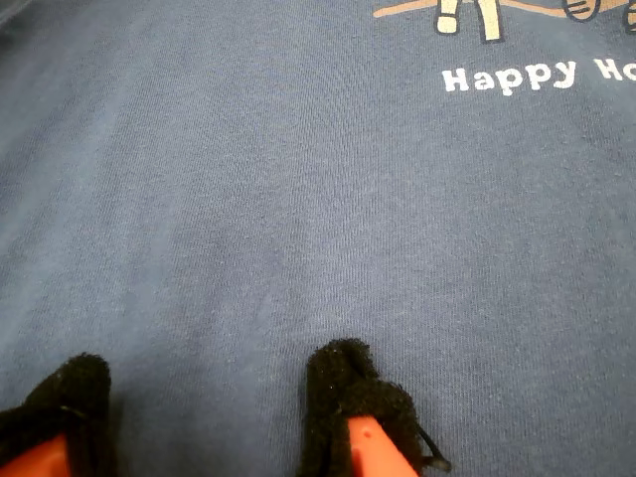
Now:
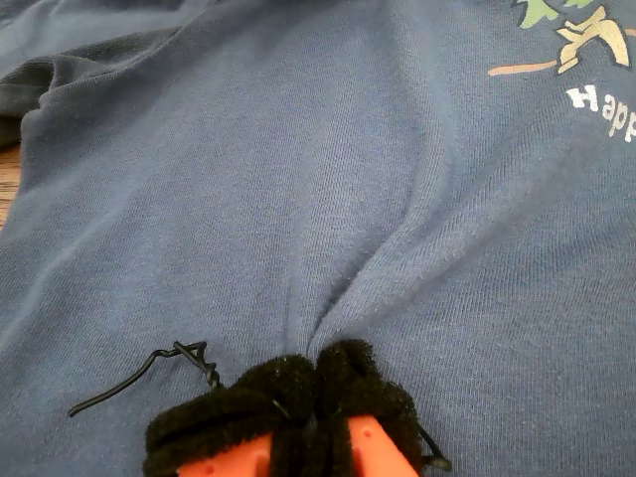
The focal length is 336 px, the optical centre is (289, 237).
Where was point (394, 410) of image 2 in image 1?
on the gripper
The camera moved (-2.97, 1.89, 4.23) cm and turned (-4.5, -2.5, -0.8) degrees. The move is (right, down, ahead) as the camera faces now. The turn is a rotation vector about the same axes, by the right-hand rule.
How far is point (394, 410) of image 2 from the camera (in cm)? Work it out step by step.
Match in image 1: it moves with the camera, so can't triangulate
Depth ≈ 7.7 cm
